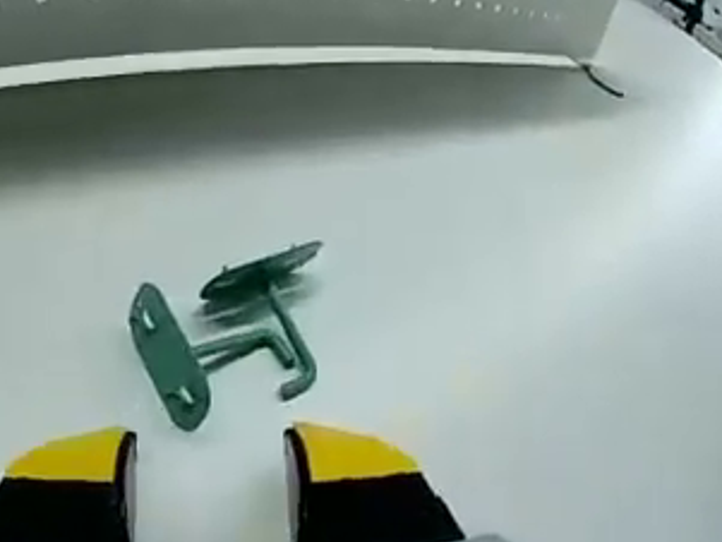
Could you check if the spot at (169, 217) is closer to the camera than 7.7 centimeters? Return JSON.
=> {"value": false}
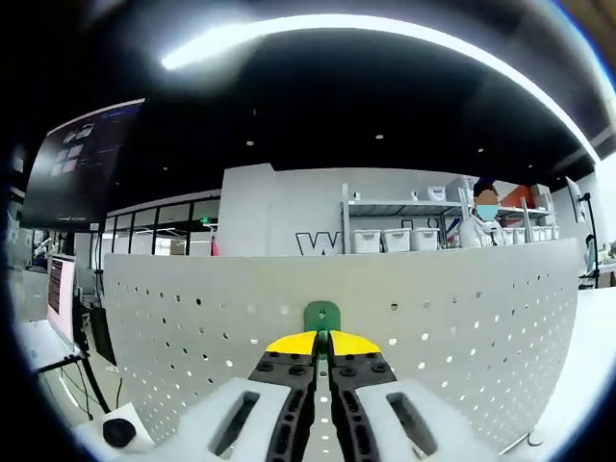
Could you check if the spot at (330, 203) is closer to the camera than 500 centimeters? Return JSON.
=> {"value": true}
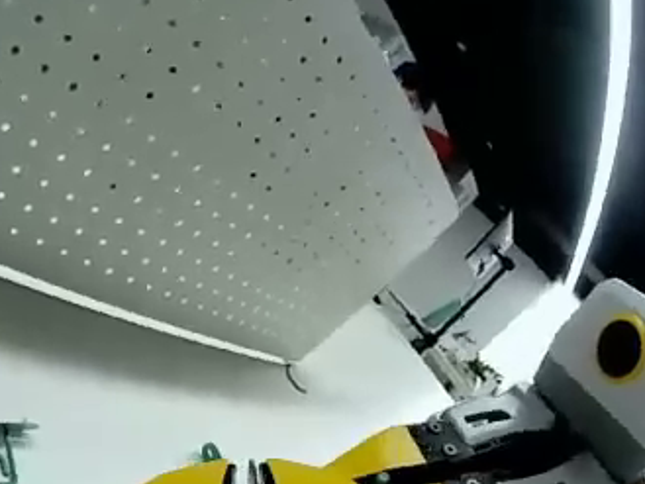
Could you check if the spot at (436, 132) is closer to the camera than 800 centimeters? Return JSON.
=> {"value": true}
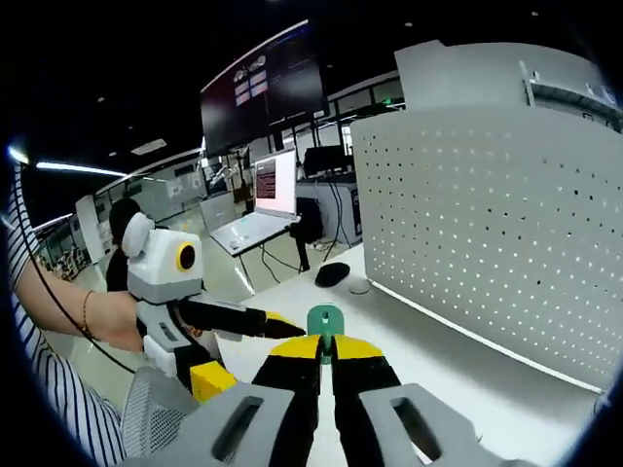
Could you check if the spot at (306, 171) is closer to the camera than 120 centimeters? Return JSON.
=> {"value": false}
